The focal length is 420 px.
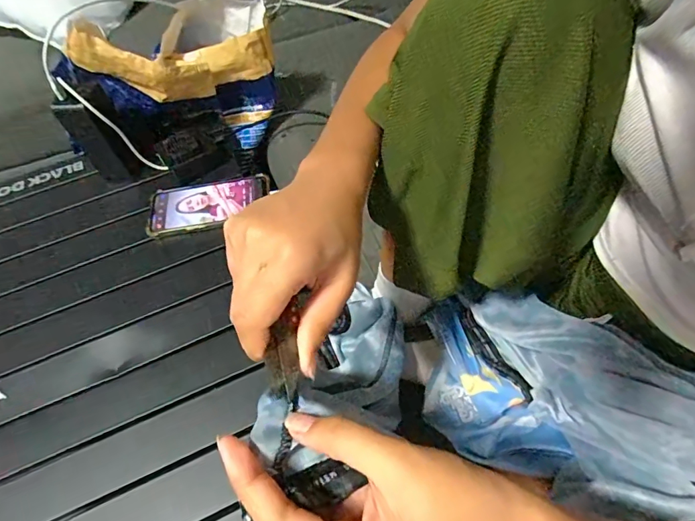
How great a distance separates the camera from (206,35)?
67.2 cm

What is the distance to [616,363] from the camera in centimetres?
35.6

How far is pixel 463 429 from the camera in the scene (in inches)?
17.09

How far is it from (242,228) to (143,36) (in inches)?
42.31

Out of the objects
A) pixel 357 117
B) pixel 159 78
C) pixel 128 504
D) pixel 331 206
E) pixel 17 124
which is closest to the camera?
pixel 331 206

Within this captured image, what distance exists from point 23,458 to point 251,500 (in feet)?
1.290

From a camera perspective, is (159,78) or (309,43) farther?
(309,43)

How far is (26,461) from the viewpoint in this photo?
0.422 m

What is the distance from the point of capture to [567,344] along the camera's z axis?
1.237 feet

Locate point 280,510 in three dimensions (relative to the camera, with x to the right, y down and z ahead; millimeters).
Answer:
(-27, 102, 172)

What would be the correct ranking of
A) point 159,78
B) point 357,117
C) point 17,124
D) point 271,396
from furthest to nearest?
point 17,124, point 159,78, point 357,117, point 271,396

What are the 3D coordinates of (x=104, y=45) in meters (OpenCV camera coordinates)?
(-0.314, -0.278, 0.544)

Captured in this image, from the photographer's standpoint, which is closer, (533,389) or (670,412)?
(670,412)

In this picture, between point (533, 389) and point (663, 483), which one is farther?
point (533, 389)

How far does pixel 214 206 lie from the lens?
581 millimetres

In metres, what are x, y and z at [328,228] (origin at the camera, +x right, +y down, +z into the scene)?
(-0.010, -0.018, 0.229)

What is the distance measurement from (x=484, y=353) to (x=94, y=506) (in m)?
0.411

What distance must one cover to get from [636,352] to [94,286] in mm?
584

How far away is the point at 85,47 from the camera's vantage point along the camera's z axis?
55.0 centimetres

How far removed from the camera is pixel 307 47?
3.151ft

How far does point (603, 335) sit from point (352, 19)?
88.7 centimetres

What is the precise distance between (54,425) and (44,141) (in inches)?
32.44

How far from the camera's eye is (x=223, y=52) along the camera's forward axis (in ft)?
2.061
